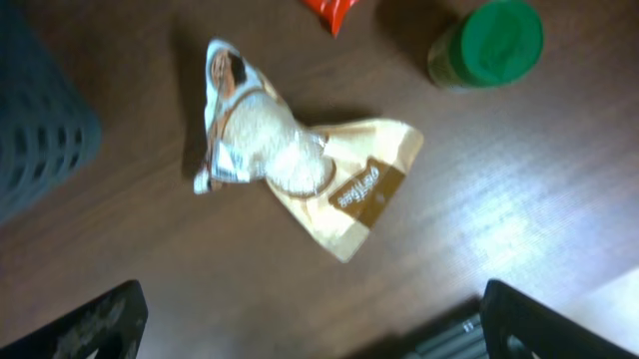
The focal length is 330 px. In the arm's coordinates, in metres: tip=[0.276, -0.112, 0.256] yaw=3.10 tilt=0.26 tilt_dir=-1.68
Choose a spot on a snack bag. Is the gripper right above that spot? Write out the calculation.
Snack bag: at (333, 169)
Where the gripper would land: (314, 175)
Error right in the picture ~ 0.019 m
Error up in the picture ~ 0.007 m
Picture right, in the arm's axes = (cos(yaw), sin(yaw)) = (cos(3.10), sin(3.10)) = (-0.999, 0.042)
Picture up, in the arm's axes = (-sin(yaw), cos(yaw)) = (-0.042, -0.999)
Move = error right * picture right + error up * picture up = 0.019 * (-0.999, 0.042) + 0.007 * (-0.042, -0.999) = (-0.019, -0.006) m
Goal = tip + move = (0.276, -0.112) + (-0.019, -0.006) = (0.257, -0.118) m
Distance to move = sqrt((-0.019)**2 + (-0.006)**2) = 0.01992 m
Lined up (within 0.02 m)? 0.01992 < 0.02, so yes
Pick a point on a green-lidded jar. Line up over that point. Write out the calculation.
Green-lidded jar: at (484, 54)
Where the gripper would land: (314, 175)
Error right in the picture ~ 0.136 m
Error up in the picture ~ 0.106 m
Picture right, in the arm's axes = (cos(yaw), sin(yaw)) = (cos(3.10), sin(3.10)) = (-0.999, 0.042)
Picture up, in the arm's axes = (-sin(yaw), cos(yaw)) = (-0.042, -0.999)
Move = error right * picture right + error up * picture up = 0.136 * (-0.999, 0.042) + 0.106 * (-0.042, -0.999) = (-0.140, -0.100) m
Goal = tip + move = (0.276, -0.112) + (-0.140, -0.100) = (0.136, -0.212) m
Distance to move = sqrt((-0.140)**2 + (-0.100)**2) = 0.172 m
Lined up before moving (within 0.02 m)? 0.172 >= 0.02, so no
